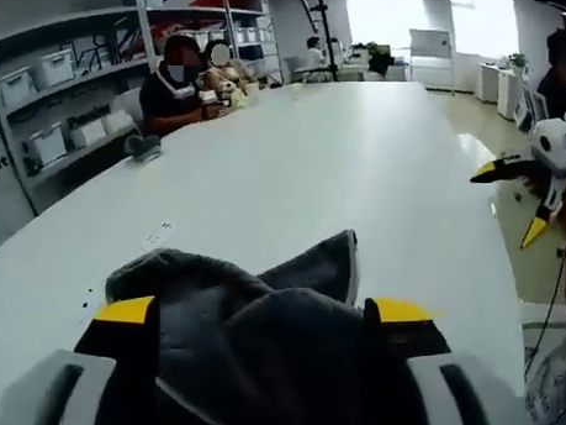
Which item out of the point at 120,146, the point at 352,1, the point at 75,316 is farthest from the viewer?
the point at 352,1

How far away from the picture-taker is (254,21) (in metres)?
3.757

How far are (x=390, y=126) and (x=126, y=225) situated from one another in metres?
0.813

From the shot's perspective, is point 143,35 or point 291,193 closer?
point 291,193

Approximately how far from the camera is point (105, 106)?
208.1 cm

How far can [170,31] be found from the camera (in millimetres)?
2524

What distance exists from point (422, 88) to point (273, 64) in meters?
3.683

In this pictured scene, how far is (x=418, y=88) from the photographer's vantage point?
4.179 feet

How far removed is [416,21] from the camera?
3862 millimetres

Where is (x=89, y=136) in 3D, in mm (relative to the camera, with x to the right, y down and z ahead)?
(-1574, -569, 1622)

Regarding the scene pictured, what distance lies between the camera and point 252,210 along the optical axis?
0.487 metres

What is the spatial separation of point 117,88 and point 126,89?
0.115 m

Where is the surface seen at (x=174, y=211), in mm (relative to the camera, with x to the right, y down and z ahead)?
(-230, 2, 521)

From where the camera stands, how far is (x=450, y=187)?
17.79 inches

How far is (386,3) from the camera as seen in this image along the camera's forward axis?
3823 mm

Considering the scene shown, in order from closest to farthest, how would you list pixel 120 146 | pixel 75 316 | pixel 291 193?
pixel 75 316, pixel 291 193, pixel 120 146

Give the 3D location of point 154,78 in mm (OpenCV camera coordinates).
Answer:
(-745, -759, 1232)

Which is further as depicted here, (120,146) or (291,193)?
(120,146)

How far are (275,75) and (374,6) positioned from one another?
9.138ft

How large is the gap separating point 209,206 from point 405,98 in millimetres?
1097

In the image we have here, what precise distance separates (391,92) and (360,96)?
0.750 feet

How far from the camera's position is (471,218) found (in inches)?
14.47

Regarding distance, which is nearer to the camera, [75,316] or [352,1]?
[75,316]
